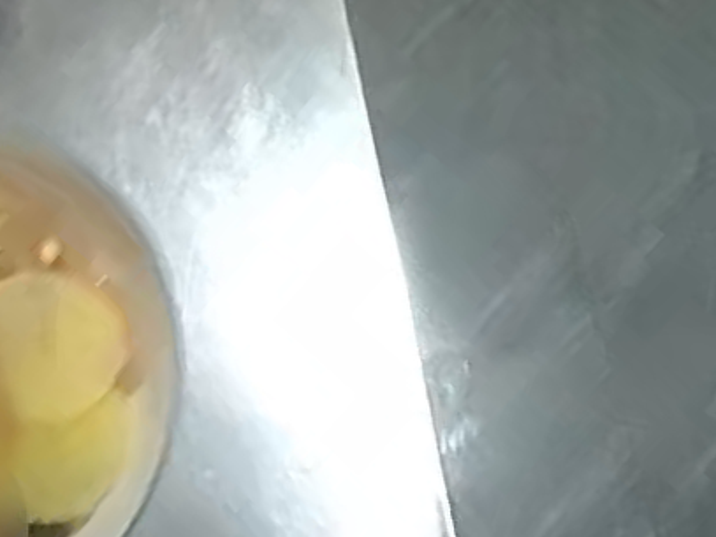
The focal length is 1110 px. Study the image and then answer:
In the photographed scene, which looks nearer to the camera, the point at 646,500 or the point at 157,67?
the point at 157,67

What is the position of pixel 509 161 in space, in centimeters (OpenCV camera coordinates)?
(22.1, -15.8, 164.5)

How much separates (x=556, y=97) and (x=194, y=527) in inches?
47.67

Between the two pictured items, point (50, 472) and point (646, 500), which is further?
point (646, 500)

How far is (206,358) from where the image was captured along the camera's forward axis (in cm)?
66.7

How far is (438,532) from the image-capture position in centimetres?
64.5

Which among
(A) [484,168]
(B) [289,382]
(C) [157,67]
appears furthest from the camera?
(A) [484,168]

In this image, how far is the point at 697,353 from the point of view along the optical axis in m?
1.54

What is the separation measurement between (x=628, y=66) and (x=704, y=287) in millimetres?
382

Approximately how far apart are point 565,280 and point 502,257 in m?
0.09

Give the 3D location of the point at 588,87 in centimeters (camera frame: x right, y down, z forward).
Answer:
(35.2, -27.8, 172.2)

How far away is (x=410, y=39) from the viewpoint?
1.68m

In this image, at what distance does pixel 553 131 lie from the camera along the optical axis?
1.68m

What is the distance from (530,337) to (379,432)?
898mm

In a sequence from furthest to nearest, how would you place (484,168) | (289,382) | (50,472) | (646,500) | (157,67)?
(484,168)
(646,500)
(157,67)
(289,382)
(50,472)

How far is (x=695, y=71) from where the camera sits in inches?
69.56

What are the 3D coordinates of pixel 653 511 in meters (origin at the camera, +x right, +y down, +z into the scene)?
(0.379, 0.313, 1.459)

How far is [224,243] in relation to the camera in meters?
0.70

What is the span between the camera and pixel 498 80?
1.69m

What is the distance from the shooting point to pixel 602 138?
168.9cm

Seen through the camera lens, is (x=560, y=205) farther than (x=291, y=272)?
Yes

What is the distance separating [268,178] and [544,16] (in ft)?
3.76

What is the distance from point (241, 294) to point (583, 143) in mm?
1093
